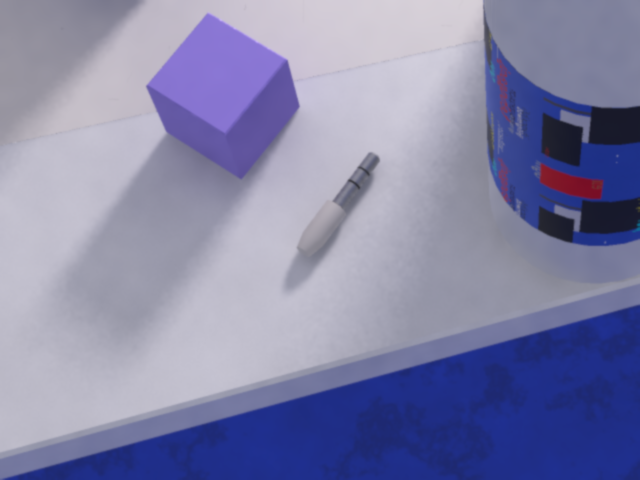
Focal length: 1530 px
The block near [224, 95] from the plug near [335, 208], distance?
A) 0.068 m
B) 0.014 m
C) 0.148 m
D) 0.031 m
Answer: A) 0.068 m
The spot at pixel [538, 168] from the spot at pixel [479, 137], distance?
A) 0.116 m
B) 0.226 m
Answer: A) 0.116 m
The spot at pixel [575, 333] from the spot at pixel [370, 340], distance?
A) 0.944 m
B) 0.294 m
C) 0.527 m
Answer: A) 0.944 m
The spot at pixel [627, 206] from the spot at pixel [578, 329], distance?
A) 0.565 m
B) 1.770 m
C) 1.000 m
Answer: C) 1.000 m
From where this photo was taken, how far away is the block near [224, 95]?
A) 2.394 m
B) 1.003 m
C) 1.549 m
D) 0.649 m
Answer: D) 0.649 m
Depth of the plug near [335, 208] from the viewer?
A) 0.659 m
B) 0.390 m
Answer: A) 0.659 m
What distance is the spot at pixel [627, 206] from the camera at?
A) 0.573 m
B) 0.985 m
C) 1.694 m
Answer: A) 0.573 m
